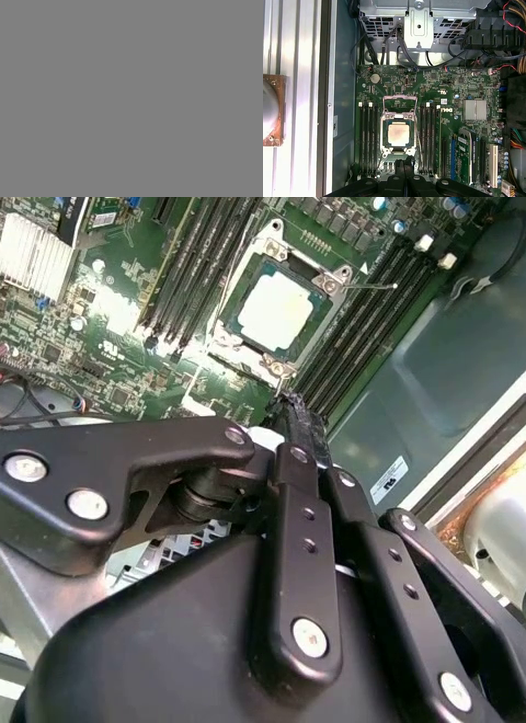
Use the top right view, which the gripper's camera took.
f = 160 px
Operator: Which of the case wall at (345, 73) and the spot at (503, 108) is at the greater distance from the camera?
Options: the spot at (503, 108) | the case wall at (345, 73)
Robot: the spot at (503, 108)
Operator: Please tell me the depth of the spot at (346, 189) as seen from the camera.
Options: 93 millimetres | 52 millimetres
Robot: 93 millimetres
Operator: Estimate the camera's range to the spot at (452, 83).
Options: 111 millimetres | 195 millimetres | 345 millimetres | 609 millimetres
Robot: 345 millimetres
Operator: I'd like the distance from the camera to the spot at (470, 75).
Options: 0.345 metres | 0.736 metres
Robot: 0.345 metres
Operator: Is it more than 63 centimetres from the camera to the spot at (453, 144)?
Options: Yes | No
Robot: No
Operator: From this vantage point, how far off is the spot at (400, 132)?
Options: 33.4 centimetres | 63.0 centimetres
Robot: 33.4 centimetres
